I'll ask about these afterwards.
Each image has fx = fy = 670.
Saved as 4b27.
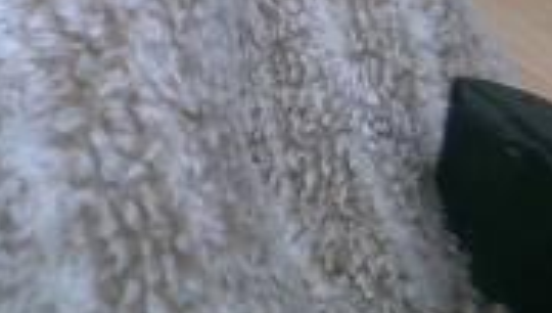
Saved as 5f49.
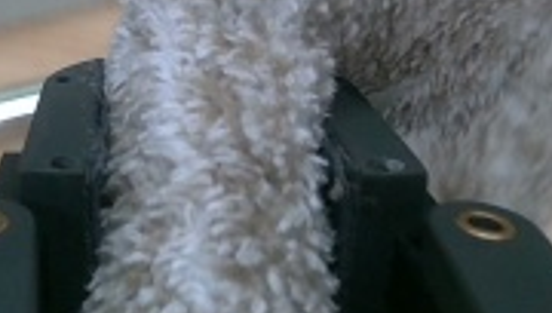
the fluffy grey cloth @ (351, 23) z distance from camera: 4 in.
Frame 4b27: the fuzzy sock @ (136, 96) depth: 3 in.
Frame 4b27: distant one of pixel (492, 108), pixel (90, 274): Pixel (492, 108).
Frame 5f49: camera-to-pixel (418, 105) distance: 4 in.
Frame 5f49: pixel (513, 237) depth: 3 in.
